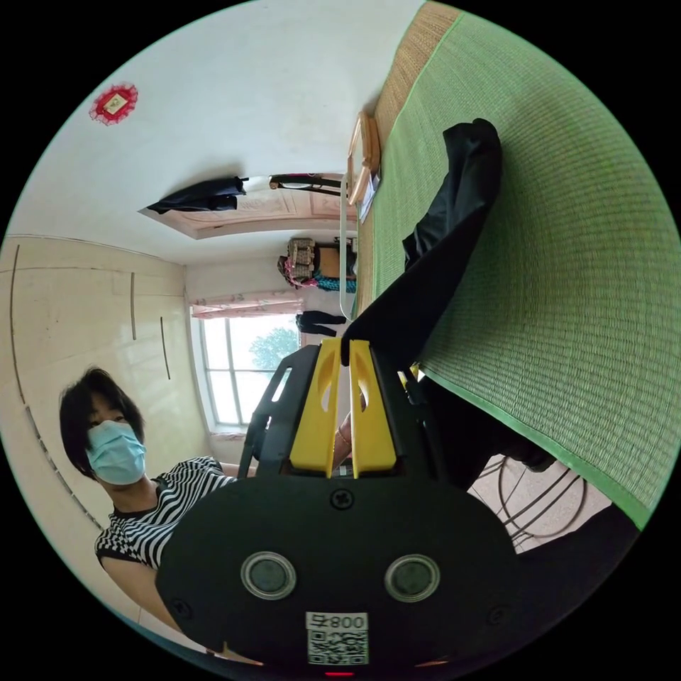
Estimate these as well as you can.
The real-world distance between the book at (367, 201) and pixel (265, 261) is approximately 348.5 cm.
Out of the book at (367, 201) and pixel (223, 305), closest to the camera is the book at (367, 201).
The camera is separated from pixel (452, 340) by 39.3 cm.
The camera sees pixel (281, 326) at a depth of 440.4 cm.
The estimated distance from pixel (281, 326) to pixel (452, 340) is 436.9 cm.
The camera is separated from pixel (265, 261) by 386.0 cm.
